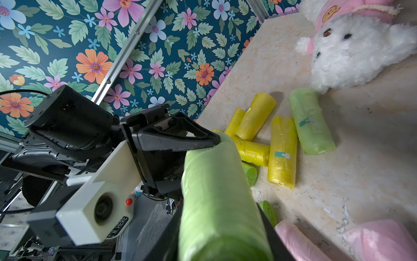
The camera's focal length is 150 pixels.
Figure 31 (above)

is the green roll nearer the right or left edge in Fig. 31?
right
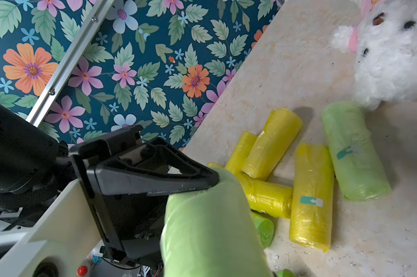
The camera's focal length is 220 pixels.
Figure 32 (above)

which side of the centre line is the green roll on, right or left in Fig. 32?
right
